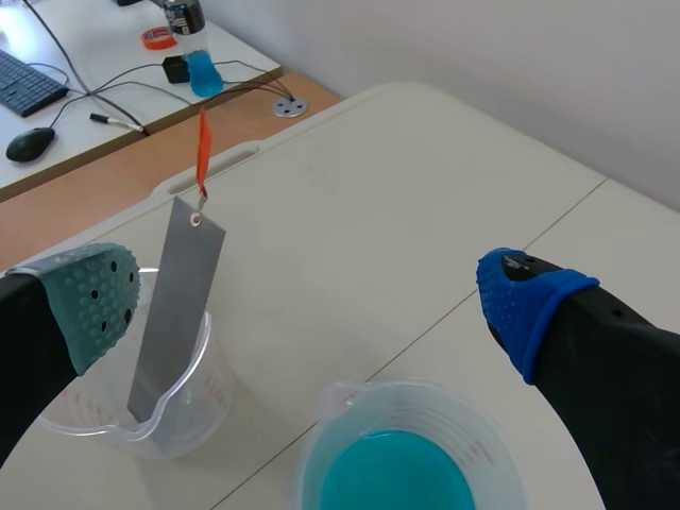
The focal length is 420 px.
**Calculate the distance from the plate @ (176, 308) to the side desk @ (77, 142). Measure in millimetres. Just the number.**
773

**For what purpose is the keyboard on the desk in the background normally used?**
Typing on a computer

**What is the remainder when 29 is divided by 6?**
The remainder is 5

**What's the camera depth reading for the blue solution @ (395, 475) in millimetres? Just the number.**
224

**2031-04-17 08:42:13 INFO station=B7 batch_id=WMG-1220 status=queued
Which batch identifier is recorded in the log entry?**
WMG-1220

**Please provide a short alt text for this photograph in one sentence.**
Two gripper fingers are positioned above a pale table holding two clear plastic cups, one with blue liquid and one with a metal plate.

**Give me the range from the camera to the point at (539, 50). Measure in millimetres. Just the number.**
504

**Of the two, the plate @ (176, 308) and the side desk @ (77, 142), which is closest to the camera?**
plate

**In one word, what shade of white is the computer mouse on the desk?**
Black

